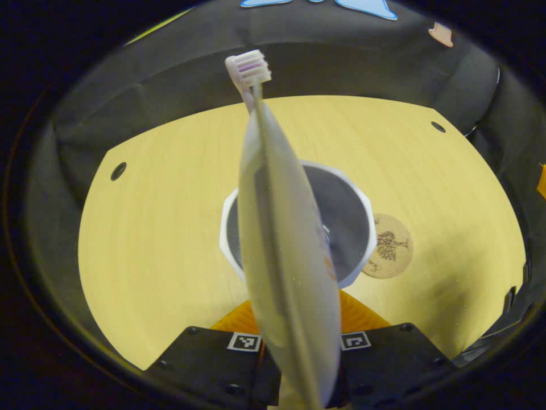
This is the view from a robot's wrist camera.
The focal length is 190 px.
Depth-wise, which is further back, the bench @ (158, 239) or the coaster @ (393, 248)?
the bench
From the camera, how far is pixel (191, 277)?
0.218 m
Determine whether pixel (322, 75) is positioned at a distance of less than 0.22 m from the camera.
nope
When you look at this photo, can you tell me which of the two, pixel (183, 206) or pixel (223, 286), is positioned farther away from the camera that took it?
pixel (183, 206)
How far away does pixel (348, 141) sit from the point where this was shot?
0.311 m
